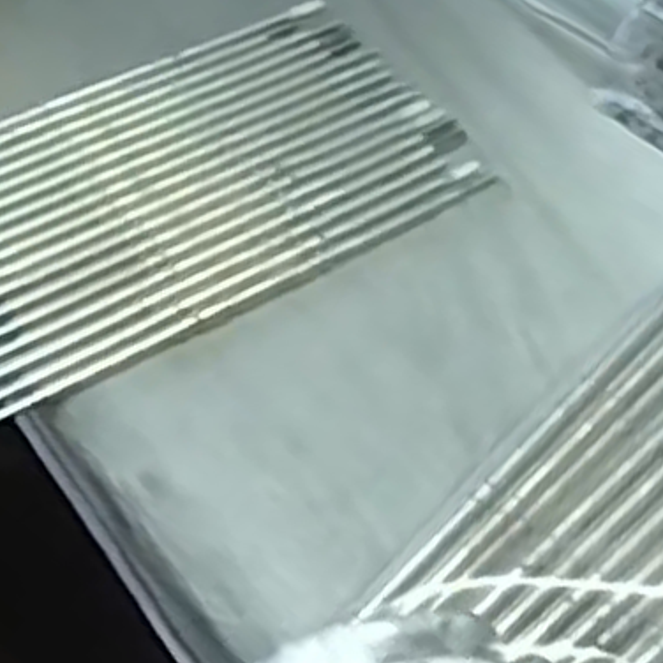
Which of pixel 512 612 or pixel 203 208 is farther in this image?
pixel 203 208

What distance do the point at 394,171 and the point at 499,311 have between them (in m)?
0.10

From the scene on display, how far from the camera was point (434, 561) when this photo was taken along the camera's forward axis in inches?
17.70

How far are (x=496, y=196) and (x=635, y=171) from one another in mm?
72

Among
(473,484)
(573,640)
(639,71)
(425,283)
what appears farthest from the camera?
(639,71)

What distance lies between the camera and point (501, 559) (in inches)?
17.91

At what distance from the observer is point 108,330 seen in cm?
52.9

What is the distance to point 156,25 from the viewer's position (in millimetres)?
664

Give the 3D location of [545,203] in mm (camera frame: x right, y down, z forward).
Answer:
(104, -62, 592)

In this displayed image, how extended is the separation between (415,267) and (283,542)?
154 mm

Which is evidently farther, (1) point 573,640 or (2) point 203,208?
(2) point 203,208

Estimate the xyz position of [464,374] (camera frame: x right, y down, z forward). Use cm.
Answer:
(5.5, 1.7, 51.6)

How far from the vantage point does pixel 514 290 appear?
55.1 centimetres

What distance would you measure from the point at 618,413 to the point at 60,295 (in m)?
0.24

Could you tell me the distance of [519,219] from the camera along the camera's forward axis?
584 millimetres

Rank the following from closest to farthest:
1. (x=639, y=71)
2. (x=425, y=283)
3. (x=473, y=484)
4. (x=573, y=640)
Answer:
(x=573, y=640) < (x=473, y=484) < (x=425, y=283) < (x=639, y=71)

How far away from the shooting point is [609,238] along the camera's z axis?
1.883 feet

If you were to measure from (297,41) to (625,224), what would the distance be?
0.20m

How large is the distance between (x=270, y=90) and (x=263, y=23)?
0.05 metres

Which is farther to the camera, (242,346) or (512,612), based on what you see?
(242,346)

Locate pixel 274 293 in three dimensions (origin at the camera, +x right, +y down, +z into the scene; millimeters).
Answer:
(-26, -17, 544)

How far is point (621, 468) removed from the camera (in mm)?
483

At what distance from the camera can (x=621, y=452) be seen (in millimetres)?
489
